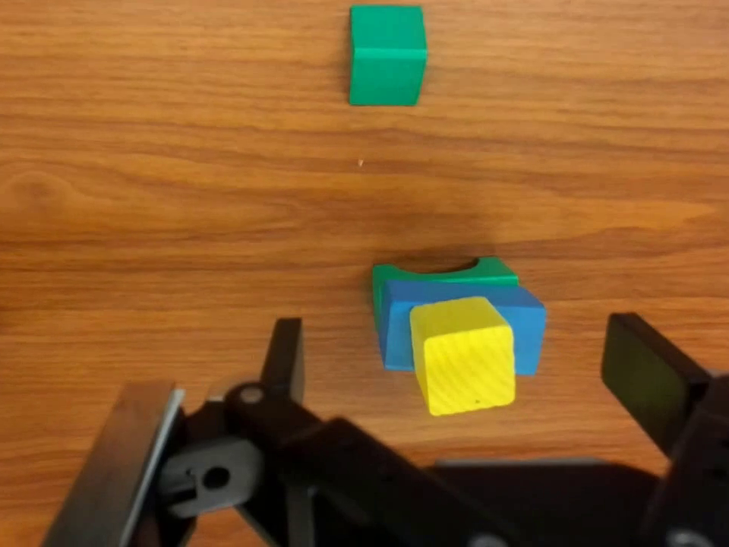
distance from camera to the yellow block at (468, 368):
193 mm
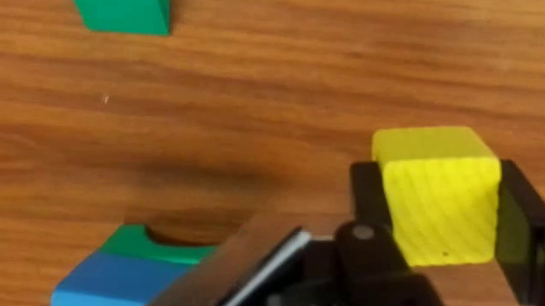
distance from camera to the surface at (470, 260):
159 mm
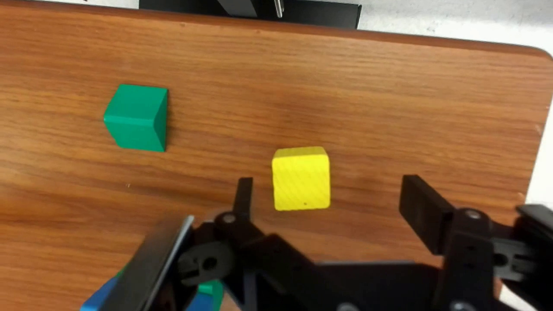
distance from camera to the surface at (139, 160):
213 mm
